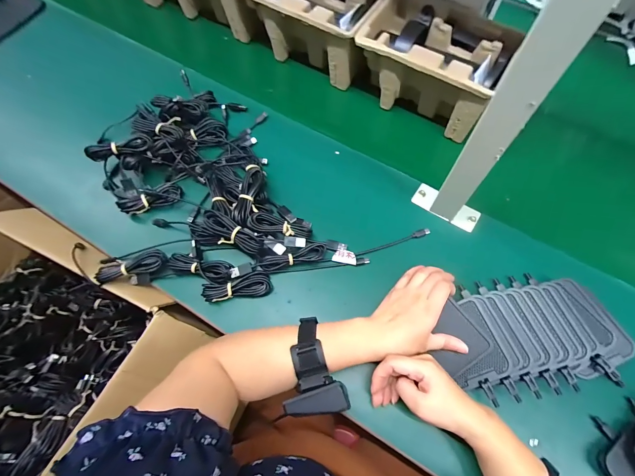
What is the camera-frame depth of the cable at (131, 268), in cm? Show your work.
Opposite edges: (93, 277), (168, 259)
Real size across the line of sight ≈ 10.5 cm
Apparent size = √((168 − 93)² + (277 − 259)²) = 77 px
Focal length ≈ 300 px
Distance from the camera = focal length × real size ÷ apparent size = 300 × 10.5 ÷ 77 = 40.9 cm
